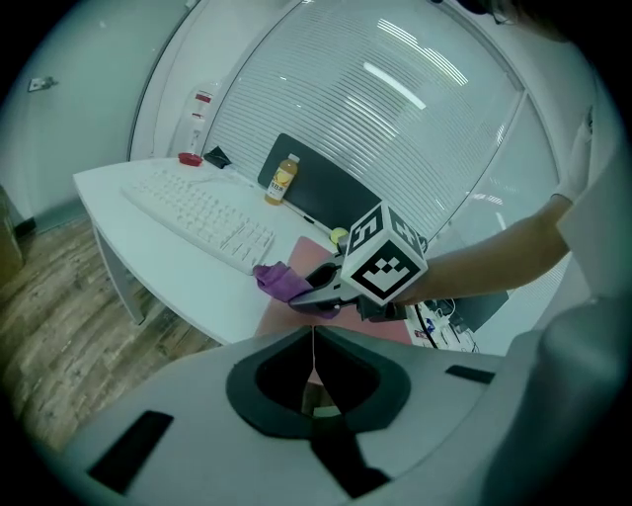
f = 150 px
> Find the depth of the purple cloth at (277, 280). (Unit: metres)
0.219 m
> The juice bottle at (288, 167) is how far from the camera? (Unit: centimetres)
47.9 cm
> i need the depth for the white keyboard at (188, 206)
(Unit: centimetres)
23.9 cm
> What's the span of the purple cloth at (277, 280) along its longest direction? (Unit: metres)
0.076 m
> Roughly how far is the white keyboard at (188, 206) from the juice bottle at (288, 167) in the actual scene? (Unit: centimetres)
35.7 cm
